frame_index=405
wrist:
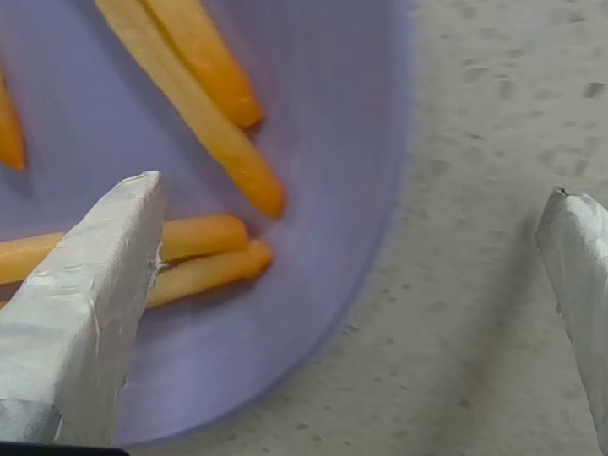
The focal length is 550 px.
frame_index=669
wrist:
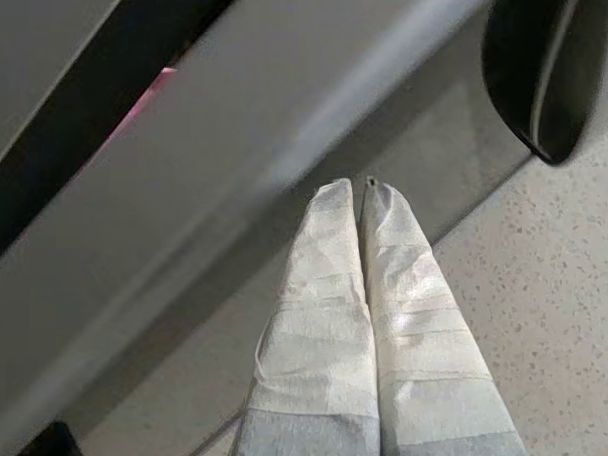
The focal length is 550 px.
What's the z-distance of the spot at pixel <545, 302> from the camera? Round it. ~0.35 metres
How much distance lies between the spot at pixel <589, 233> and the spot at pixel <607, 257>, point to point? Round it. ~0.02 metres
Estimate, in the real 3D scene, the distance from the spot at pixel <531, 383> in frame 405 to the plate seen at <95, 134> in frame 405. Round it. ~0.14 metres
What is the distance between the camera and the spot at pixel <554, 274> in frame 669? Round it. ~0.35 metres
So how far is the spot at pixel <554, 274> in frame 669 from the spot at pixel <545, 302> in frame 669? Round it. ~0.02 metres
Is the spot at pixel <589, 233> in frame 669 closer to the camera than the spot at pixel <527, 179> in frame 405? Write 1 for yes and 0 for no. 0
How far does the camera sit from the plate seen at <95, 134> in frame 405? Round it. ~0.14 metres
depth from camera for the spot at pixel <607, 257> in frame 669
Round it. ~0.34 metres
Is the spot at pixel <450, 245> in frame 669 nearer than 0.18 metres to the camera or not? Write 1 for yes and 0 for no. 0
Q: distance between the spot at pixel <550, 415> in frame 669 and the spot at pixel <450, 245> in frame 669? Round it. ~0.12 metres
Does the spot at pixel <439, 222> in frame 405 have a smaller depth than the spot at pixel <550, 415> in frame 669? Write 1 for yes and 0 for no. 1
